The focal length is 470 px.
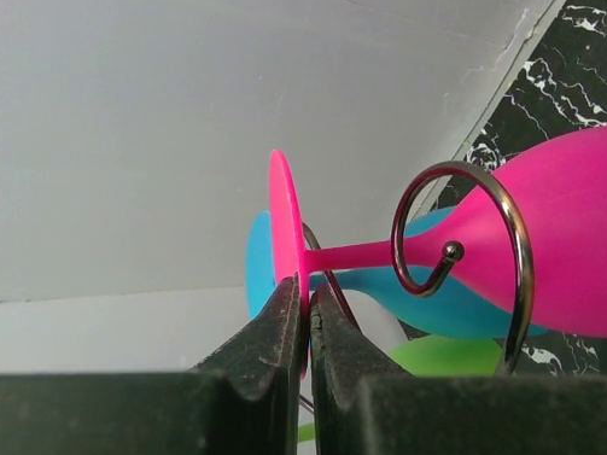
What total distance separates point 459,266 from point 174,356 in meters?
0.495

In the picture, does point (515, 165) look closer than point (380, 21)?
Yes

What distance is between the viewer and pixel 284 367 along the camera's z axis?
8.0 cm

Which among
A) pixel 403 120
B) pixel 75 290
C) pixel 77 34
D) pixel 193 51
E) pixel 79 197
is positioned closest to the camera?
pixel 77 34

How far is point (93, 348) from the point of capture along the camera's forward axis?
0.559 metres

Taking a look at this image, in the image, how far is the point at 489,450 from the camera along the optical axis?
0.098 ft

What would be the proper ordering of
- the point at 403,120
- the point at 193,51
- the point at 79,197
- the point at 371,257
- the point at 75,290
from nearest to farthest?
the point at 371,257, the point at 193,51, the point at 79,197, the point at 403,120, the point at 75,290

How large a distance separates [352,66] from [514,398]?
1.591 ft

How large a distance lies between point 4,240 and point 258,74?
0.325m

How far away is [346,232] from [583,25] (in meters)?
0.370

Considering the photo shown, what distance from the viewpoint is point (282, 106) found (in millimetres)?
496

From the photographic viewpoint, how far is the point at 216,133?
0.498m

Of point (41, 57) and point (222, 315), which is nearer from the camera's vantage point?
point (41, 57)

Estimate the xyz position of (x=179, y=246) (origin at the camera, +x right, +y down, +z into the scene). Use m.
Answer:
(-0.156, 0.024, 0.598)

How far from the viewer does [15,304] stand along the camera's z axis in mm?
568

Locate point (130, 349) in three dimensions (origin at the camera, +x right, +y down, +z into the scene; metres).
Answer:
(-0.208, 0.147, 0.572)

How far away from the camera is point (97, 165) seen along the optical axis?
48.3 cm

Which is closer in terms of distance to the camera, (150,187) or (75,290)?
(150,187)

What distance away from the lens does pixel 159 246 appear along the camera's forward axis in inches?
23.14

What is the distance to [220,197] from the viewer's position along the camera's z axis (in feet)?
1.845

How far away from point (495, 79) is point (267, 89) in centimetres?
25.6

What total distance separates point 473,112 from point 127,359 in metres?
0.503

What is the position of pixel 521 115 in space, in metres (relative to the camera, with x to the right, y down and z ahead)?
(0.232, -0.119, 0.497)
